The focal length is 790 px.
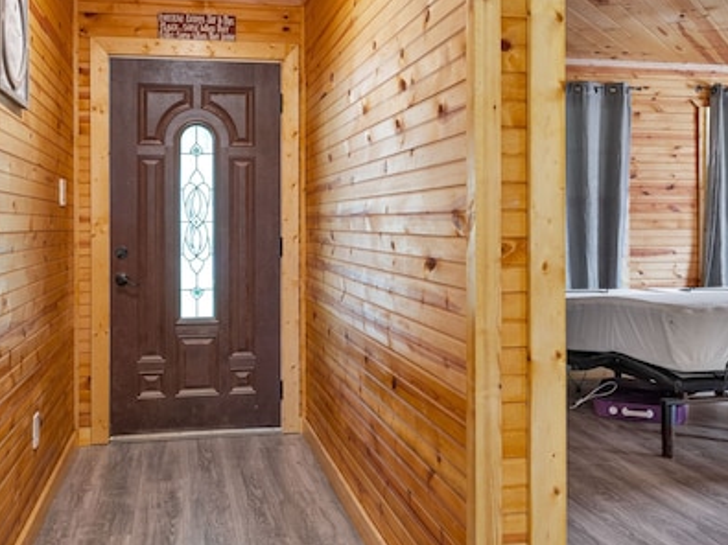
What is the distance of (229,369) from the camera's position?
4.65 m

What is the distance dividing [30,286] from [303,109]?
2.06 m

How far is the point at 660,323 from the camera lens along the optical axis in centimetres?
429

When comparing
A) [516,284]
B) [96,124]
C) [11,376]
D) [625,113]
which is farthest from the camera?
[625,113]

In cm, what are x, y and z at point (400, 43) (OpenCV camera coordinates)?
(12, -76, 259)

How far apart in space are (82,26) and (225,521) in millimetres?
2829

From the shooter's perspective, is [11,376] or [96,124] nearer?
[11,376]

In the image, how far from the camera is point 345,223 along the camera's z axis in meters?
3.52

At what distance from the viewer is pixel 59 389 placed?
12.8 feet

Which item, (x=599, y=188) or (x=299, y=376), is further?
(x=599, y=188)

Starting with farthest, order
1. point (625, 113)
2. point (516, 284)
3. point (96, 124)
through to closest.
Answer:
point (625, 113) → point (96, 124) → point (516, 284)

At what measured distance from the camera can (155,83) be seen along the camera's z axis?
4471 millimetres

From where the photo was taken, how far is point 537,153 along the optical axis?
1.89 m

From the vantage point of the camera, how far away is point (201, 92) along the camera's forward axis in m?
4.52

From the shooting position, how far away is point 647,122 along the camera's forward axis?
668 cm

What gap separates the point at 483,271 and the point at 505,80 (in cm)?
46

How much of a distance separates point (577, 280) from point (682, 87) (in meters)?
1.96

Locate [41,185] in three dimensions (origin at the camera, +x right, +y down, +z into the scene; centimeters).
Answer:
(-136, -37, 331)

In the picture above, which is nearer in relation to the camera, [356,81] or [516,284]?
[516,284]

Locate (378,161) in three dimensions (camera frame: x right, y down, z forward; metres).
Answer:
(0.05, -0.41, 2.88)

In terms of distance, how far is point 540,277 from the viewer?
1.91 meters

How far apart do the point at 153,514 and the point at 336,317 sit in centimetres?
116

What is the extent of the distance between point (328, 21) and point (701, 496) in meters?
2.81
